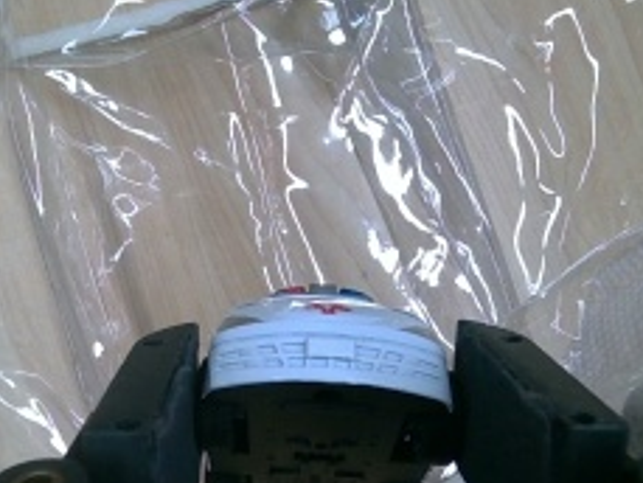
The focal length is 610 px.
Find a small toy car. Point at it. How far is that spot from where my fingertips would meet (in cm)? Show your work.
Where the fingertips would meet: at (325, 361), depth ≈ 11.2 cm
Small toy car: at (327, 397), depth ≈ 9.1 cm
Ahead = object depth - fingertip depth = 9.1 - 11.2 = -2.1 cm
Right of the fingertips ≈ -0.1 cm
Down from the fingertips ≈ 0.4 cm
Total distance = √(ahead² + right² + down²) = √((-2.1)² + (-0.1)² + 0.4²) = 2.1 cm
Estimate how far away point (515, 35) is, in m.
0.297
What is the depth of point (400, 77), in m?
0.287
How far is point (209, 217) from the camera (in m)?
0.269
